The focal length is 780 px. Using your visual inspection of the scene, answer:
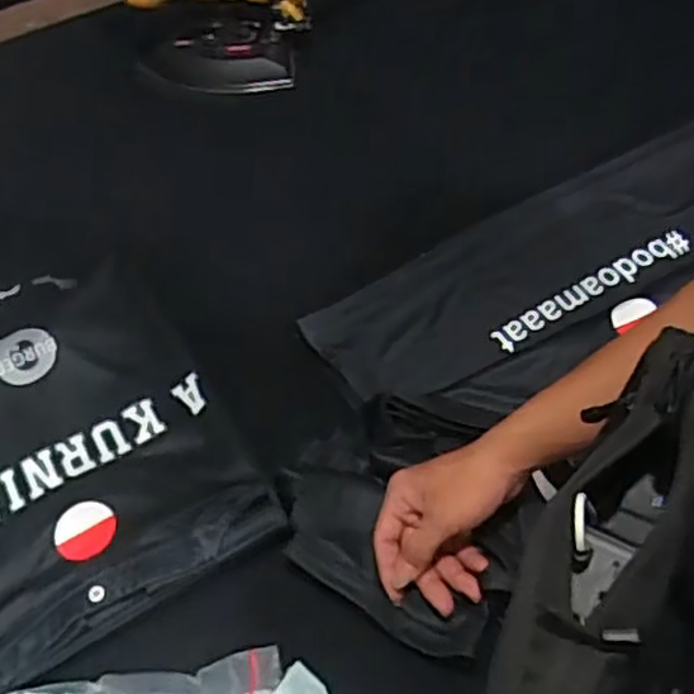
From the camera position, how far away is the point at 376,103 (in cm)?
104.4

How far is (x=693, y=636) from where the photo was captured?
33.3cm

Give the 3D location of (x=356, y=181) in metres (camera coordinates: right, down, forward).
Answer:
(0.013, -0.232, 1.076)

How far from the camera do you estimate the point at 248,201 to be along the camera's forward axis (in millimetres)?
1070

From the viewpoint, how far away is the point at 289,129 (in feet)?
3.34

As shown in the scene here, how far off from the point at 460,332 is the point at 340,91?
42.9 cm

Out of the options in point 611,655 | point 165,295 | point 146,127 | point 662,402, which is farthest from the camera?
point 146,127

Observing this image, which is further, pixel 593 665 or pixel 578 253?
pixel 578 253

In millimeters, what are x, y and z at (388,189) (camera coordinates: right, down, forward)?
(59, -226, 1099)

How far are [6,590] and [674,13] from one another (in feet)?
3.90

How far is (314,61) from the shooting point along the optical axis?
3.343 feet

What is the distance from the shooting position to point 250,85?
38.10 inches

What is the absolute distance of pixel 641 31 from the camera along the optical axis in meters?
1.19

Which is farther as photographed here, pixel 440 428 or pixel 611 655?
pixel 440 428

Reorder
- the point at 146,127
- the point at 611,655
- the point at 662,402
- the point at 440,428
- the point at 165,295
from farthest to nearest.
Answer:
1. the point at 146,127
2. the point at 165,295
3. the point at 440,428
4. the point at 662,402
5. the point at 611,655

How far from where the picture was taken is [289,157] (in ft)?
3.43

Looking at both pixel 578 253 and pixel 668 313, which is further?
pixel 578 253

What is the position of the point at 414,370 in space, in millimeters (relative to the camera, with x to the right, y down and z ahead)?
(63, 20, 734)

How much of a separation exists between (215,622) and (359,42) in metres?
0.79

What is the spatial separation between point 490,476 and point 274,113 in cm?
60.8

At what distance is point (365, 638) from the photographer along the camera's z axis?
0.61 metres

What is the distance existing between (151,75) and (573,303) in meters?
0.57

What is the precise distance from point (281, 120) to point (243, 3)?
15.4 centimetres
